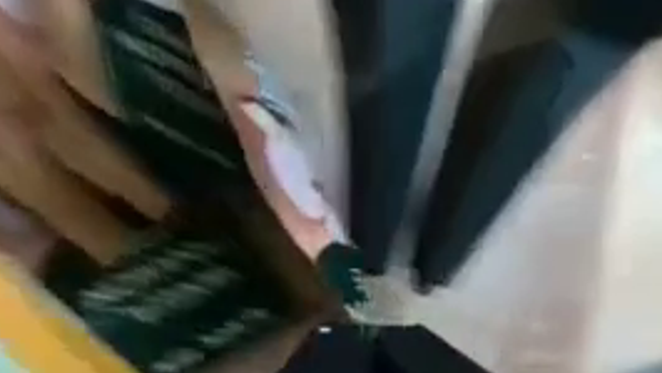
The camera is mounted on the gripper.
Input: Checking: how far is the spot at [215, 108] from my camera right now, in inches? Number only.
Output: 4.7
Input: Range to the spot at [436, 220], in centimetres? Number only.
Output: 12.8
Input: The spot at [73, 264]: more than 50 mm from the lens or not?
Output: Yep.
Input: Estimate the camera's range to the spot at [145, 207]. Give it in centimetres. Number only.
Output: 11.6
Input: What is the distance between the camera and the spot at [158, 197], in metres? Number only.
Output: 0.116
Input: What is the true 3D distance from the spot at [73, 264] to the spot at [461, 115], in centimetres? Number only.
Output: 6.5
